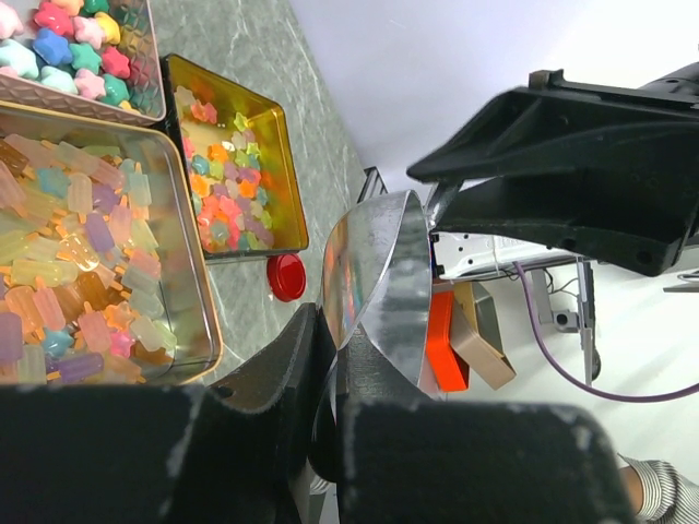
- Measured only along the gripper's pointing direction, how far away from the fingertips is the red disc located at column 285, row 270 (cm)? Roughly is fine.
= 24
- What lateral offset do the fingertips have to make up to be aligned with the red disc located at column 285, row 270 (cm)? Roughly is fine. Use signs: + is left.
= 7
